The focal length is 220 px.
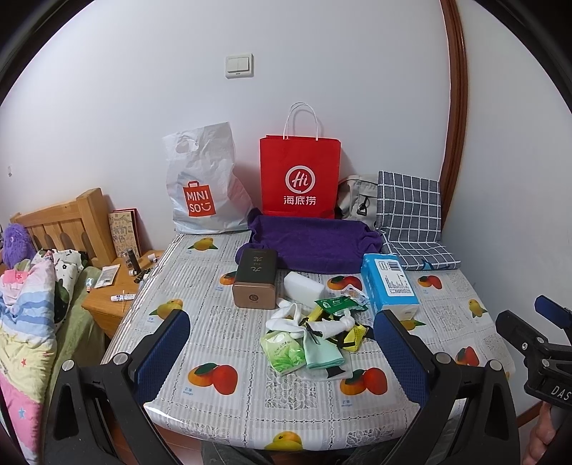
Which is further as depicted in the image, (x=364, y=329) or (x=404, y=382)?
(x=364, y=329)

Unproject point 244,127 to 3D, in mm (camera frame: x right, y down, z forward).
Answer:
(-123, -395, 630)

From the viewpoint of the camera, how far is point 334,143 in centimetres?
55.3

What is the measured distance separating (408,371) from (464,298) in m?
0.576

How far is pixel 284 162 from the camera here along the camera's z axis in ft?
1.917

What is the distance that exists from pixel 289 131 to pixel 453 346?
74.5cm

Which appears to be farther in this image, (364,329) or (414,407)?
(364,329)

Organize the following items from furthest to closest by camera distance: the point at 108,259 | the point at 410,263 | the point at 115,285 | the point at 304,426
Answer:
the point at 108,259
the point at 115,285
the point at 410,263
the point at 304,426

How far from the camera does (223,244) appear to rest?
606 mm

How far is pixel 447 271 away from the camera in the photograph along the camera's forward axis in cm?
52.4

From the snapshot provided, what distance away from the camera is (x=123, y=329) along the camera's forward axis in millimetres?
347

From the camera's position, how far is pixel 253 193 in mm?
760

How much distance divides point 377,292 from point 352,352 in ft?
0.418

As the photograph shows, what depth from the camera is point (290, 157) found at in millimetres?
576

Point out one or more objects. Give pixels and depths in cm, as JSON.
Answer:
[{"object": "white sponge block", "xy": [303, 286], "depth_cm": 41.8}, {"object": "white Miniso bag", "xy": [203, 186], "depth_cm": 52.8}, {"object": "checked cushion", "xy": [411, 214], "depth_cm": 60.2}, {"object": "green wipes pack", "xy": [336, 305], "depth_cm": 39.7}, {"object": "green tissue pack", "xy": [281, 351], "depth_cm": 32.5}, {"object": "mint green cloth", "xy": [321, 352], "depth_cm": 32.8}]

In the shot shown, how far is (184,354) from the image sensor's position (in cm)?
32.9

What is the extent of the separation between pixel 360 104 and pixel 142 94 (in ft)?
2.529

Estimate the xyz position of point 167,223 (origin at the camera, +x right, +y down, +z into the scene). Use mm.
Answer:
(-477, -107, 820)
